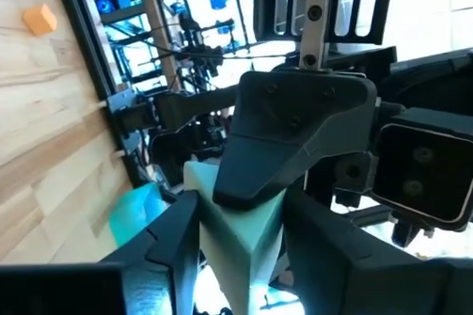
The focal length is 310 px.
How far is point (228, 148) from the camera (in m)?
0.117
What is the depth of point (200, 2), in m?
3.012
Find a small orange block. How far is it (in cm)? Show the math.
Location: (39, 16)
Edge pixels: (27, 24), (53, 15)
Apparent size = √((53 − 27)² + (24 − 15)²) = 28 px
True size ≈ 3.9 cm
Distance from the camera = focal length × true size / apparent size = 310 × 3.9 / 28 = 43.2 cm
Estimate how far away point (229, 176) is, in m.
0.104
